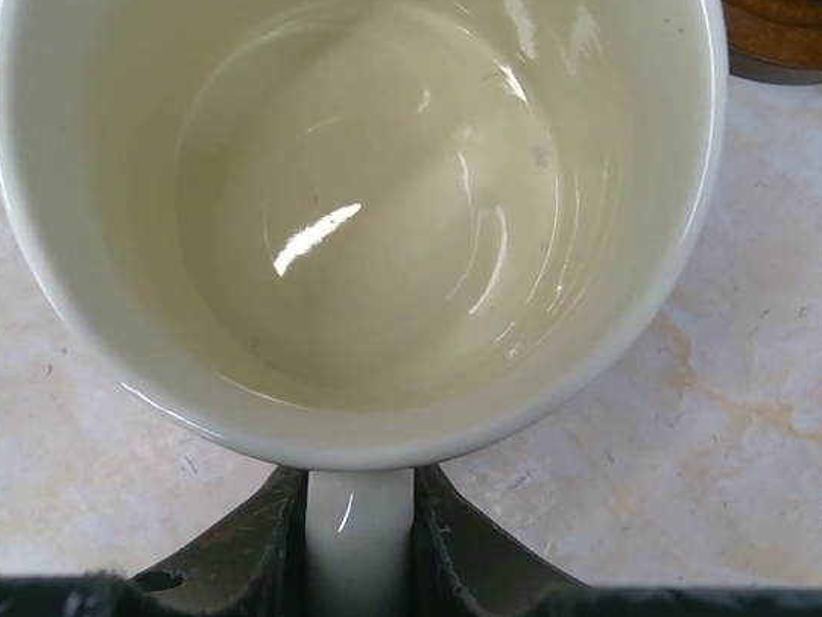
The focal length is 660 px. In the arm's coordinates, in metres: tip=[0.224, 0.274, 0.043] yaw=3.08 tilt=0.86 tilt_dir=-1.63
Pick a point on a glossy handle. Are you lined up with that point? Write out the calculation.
Glossy handle: at (360, 502)
Where the gripper would land if it went straight down: (364, 452)
Offset right in the picture ≈ 0.001 m
Offset up in the picture ≈ 0.001 m
Picture right, in the arm's axes = (cos(yaw), sin(yaw)) = (cos(3.08), sin(3.08)) = (-0.998, 0.062)
Picture up, in the arm's axes = (-sin(yaw), cos(yaw)) = (-0.062, -0.998)
Move = offset right × picture right + offset up × picture up = 0.001 × (-0.998, 0.062) + 0.001 × (-0.062, -0.998) = (-0.001, -0.001) m
New position = tip + move = (0.224, 0.274) + (-0.001, -0.001) = (0.223, 0.273) m
Length of the move = √((-0.001)² + (-0.001)²) = 0.001 m
Lined up (within 0.02 m)? 0.001 < 0.02, so yes
